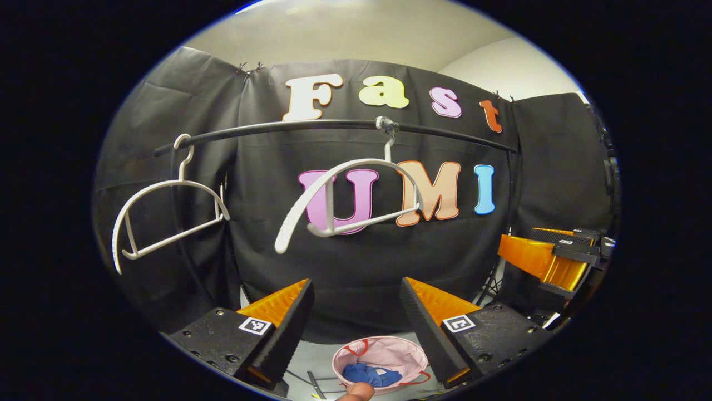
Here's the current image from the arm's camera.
**Which has the lower depth value, the spot at (319, 292) or the rail @ (334, 126)? Return JSON.**
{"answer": "rail @ (334, 126)"}

**Which has the lower depth value, the spot at (454, 161) or the spot at (206, 191)? Return JSON.**
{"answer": "spot at (206, 191)"}

**What distance separates the spot at (307, 213) from the camera? In cm, please. Round it. Return JSON.**
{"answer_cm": 61}

**What's the camera's distance to the spot at (436, 252)? In cm, please. Round it. Return JSON.**
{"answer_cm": 67}

**Work out how far the spot at (354, 99) is from the camera's viewpoint. In cm, please. Round it. Return JSON.**
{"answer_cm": 60}

**Please determine how far apart the rail @ (334, 126) and the spot at (354, 99) are. In cm, please. Round it. Return JSON.**
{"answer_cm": 54}

**Estimate the distance between the camera and the spot at (329, 110). In cm, please. Round it. Return JSON.**
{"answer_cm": 60}

